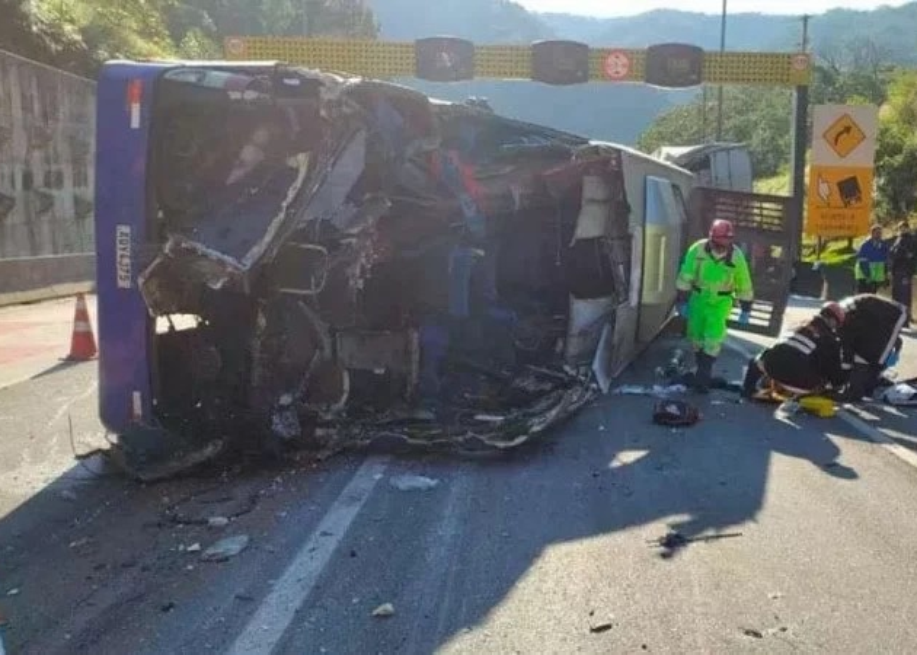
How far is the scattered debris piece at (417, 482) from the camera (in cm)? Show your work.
Endpoints: (389, 482), (439, 482)
Real span ≈ 27.0 cm
Span in the image = 439 - 389 = 50 px
Focal length ≈ 970 px
Distance = focal length * real span / span in the image = 970 * 27.0 / 50 = 523.8 cm
